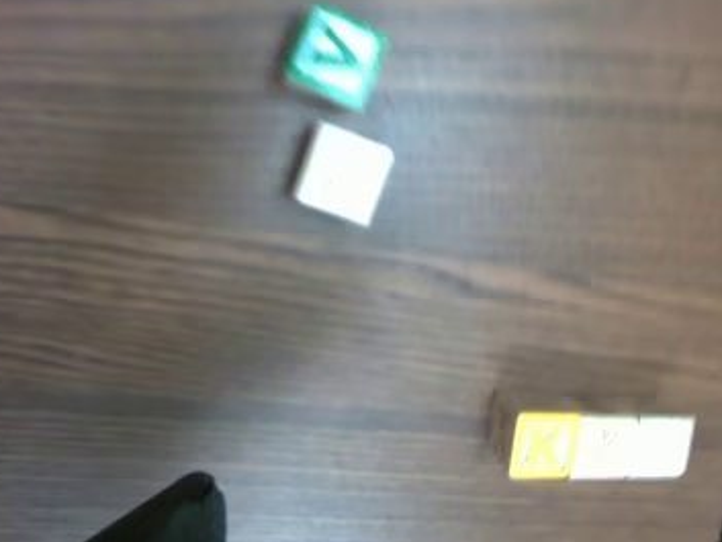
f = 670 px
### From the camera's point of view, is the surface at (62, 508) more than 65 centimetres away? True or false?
false

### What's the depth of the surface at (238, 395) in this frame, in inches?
11.4 inches

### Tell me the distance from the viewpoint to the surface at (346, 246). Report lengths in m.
0.287 metres

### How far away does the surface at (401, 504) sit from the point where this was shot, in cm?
31.0 centimetres

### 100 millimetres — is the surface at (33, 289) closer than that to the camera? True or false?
false

